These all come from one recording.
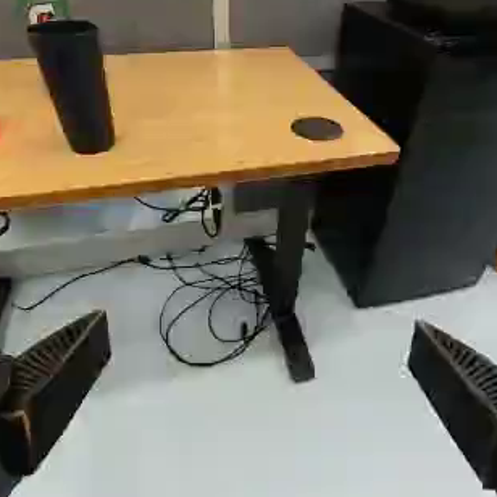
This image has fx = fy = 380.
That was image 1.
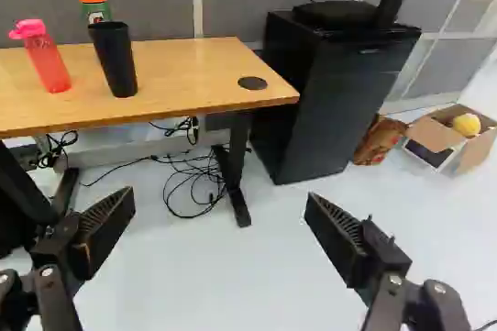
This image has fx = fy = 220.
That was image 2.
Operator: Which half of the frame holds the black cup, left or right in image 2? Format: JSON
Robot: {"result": "left"}
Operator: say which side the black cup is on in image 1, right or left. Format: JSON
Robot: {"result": "left"}
